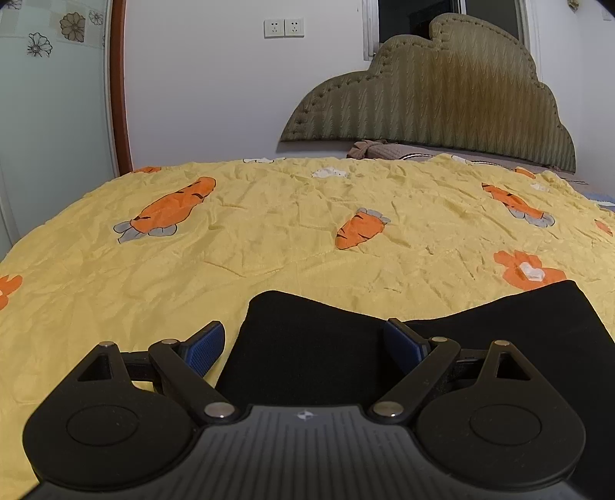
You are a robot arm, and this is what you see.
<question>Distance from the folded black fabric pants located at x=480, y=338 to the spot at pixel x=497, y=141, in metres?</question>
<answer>1.653 m</answer>
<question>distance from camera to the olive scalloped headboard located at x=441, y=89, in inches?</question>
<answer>43.9 in</answer>
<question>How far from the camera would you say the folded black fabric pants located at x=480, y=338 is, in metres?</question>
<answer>0.140 m</answer>
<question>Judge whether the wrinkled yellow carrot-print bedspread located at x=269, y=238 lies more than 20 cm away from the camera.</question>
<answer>yes</answer>
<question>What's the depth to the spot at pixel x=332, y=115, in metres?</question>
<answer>1.157 m</answer>
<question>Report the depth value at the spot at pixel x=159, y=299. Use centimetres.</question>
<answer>20.1 cm</answer>
